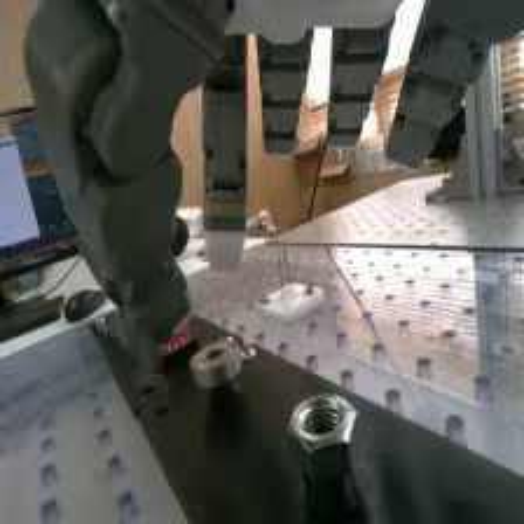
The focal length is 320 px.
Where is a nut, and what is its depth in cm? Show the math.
Pixel: (319, 447)
Edge pixels: (288, 431), (348, 440)
Size in pixels = √((348 − 288)² + (440 − 431)²) = 61 px
True size ≈ 1.7 cm
Distance = focal length × true size ÷ size in pixels = 320 × 1.7 ÷ 61 = 8.9 cm
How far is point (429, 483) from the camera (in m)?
0.089
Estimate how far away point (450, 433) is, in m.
0.109
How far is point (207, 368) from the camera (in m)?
0.139
